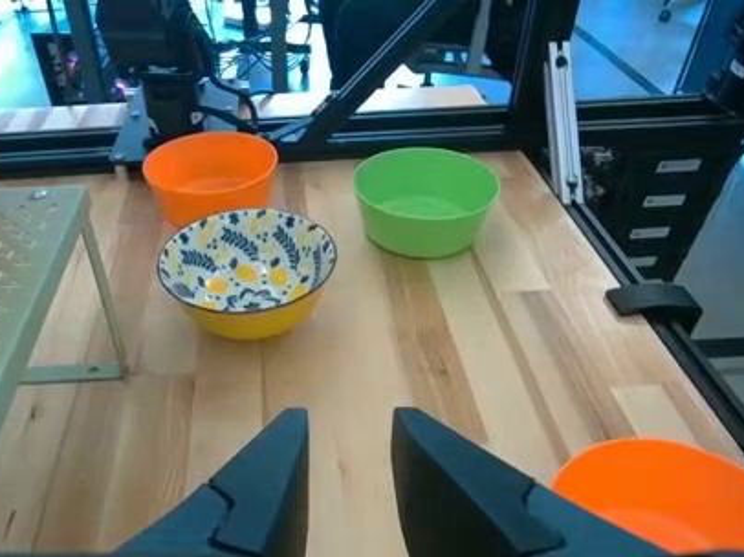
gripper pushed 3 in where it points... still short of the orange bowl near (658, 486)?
yes
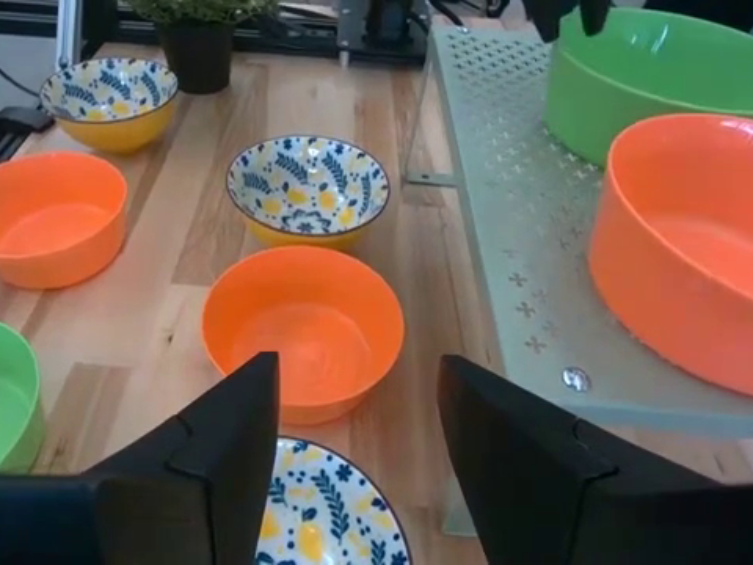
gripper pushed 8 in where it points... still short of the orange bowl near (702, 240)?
no
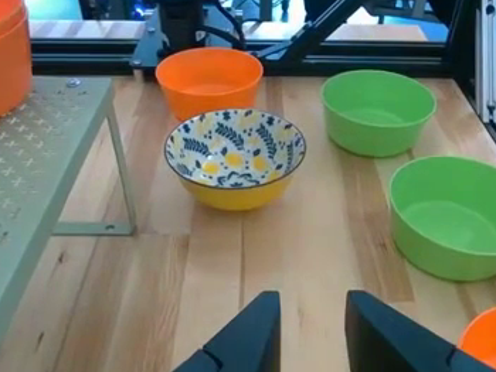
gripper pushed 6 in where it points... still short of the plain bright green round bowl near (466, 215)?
yes
